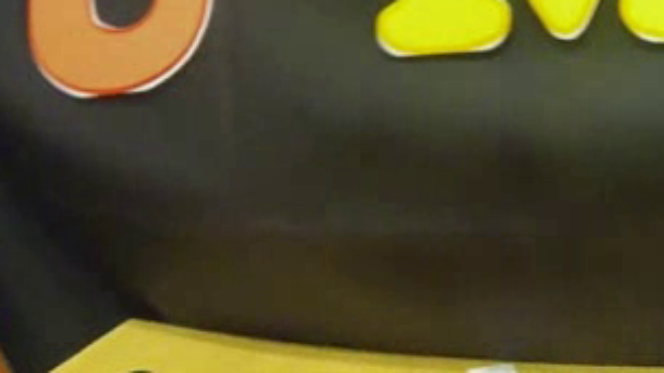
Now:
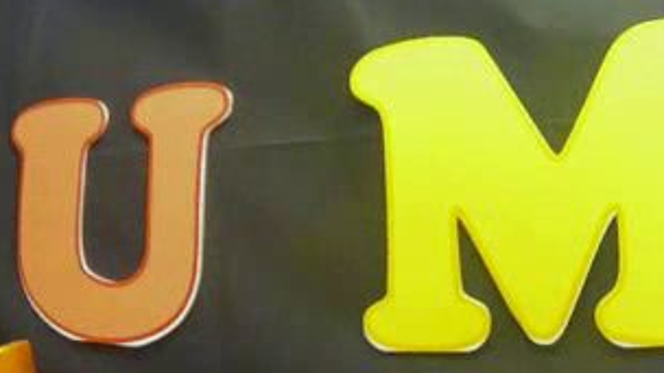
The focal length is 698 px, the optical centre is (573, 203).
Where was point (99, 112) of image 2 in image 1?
out of view
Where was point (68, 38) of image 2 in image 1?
out of view
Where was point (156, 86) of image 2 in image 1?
out of view
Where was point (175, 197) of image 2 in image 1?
out of view
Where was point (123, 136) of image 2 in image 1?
out of view
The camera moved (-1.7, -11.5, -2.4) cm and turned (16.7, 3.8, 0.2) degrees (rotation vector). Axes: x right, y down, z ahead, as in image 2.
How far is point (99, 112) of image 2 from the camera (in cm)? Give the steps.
Same point in image 1: out of view, so can't triangulate
Depth ≈ 60.7 cm
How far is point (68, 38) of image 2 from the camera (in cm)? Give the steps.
Same point in image 1: out of view, so can't triangulate
Depth ≈ 60.7 cm
